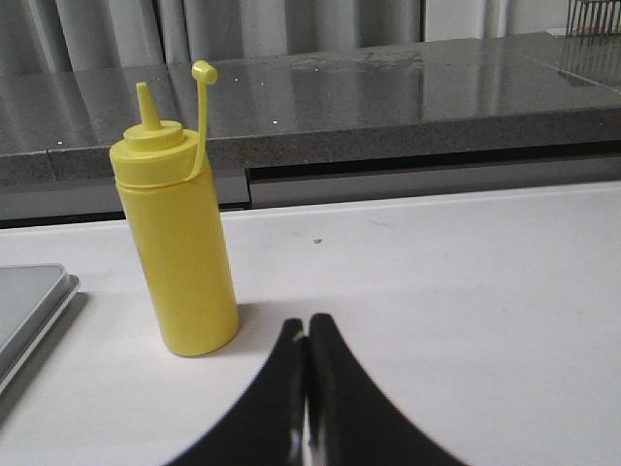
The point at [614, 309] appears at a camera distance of 0.381 m.
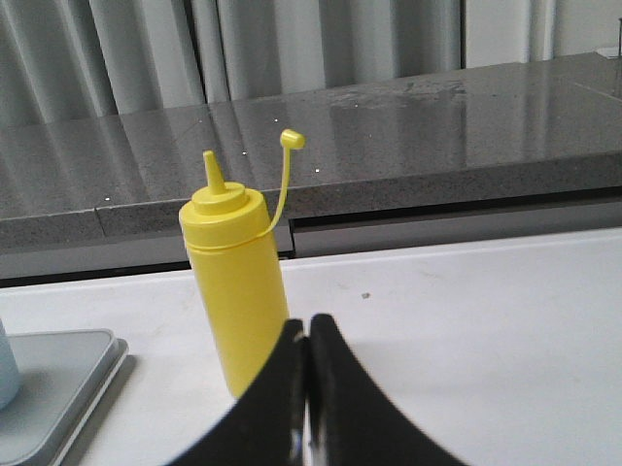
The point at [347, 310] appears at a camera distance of 0.482 m.
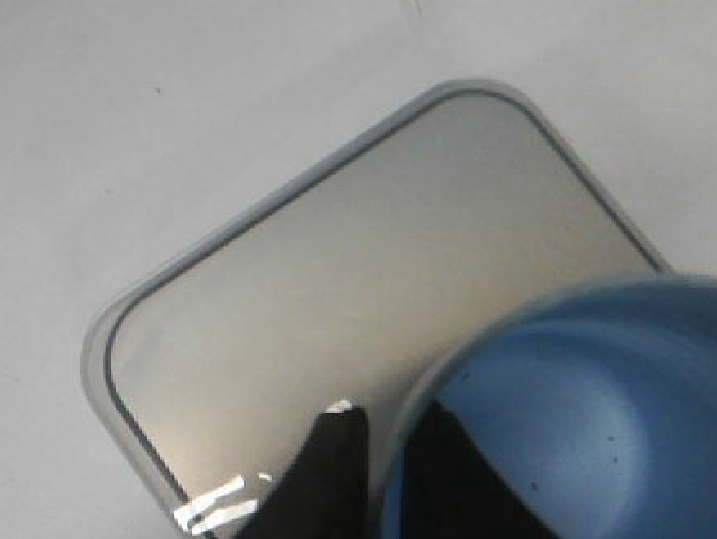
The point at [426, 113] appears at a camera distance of 0.217 m.
